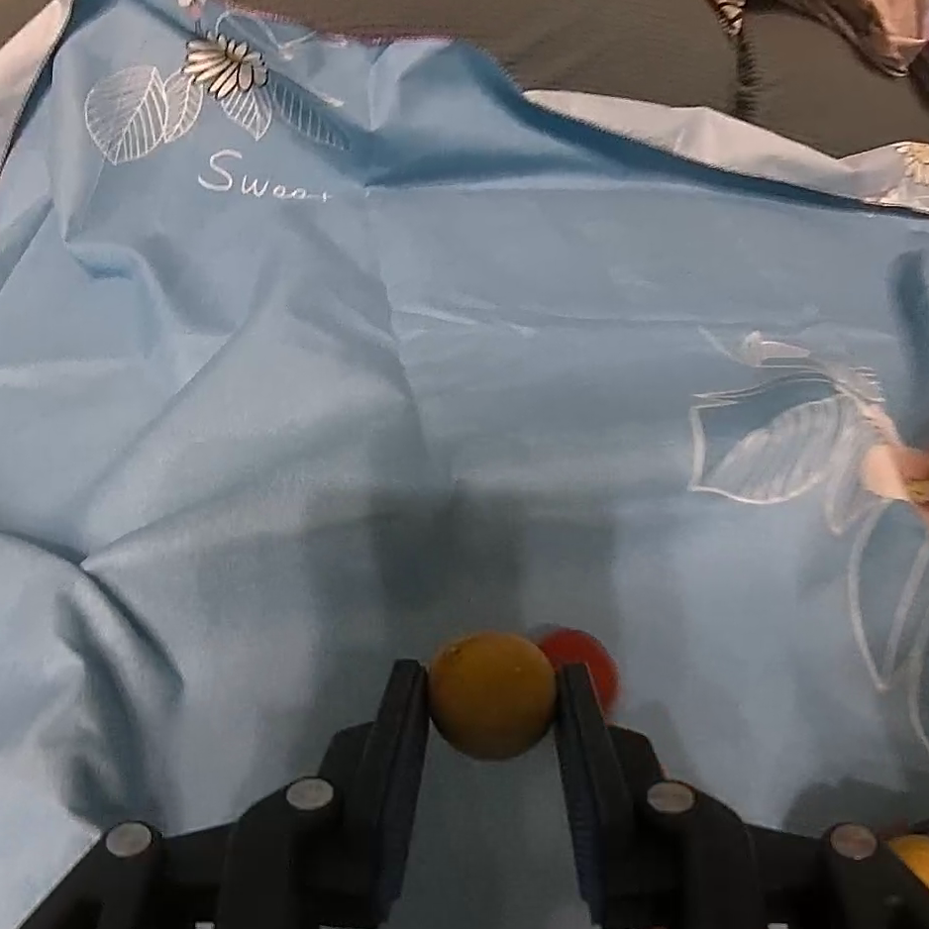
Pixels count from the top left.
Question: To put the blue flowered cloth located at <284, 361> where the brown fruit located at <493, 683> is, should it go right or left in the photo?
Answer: Right

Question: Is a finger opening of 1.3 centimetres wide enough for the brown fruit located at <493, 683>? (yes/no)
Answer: No

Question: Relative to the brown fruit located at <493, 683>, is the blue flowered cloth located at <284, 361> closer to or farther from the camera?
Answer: Farther

